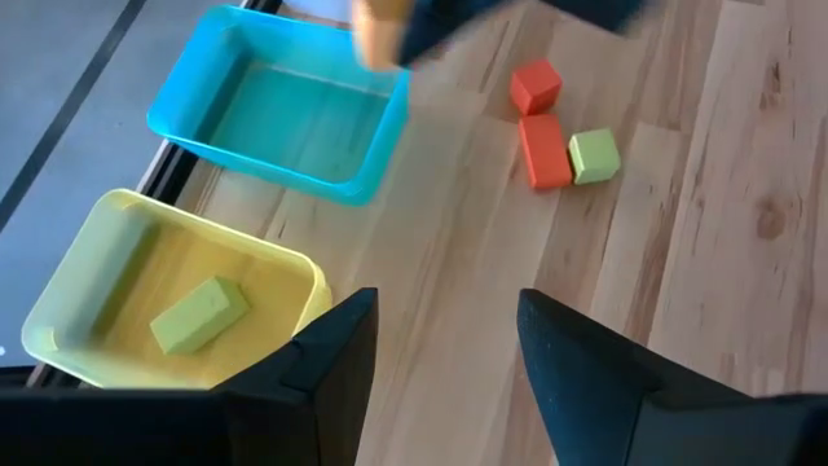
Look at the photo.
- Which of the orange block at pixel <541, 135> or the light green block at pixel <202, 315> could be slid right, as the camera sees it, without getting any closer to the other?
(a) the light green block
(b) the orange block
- b
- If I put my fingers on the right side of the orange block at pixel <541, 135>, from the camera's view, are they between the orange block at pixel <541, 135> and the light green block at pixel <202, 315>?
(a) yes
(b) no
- b
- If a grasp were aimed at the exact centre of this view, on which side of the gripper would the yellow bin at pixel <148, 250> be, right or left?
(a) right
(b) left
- b
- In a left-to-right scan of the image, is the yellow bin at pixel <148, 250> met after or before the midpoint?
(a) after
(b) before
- b
